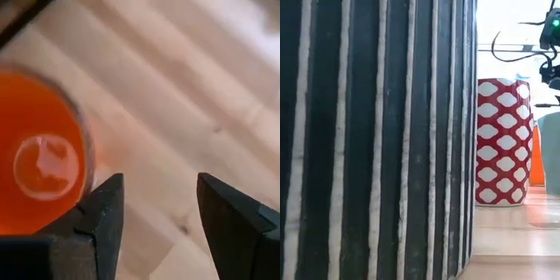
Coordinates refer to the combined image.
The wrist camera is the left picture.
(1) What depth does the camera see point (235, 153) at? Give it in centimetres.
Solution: 22.1
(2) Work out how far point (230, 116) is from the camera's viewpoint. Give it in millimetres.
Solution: 225
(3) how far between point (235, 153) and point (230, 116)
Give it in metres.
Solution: 0.033
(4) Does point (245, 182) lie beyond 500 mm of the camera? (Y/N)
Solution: N
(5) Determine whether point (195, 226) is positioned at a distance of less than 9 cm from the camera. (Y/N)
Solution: N
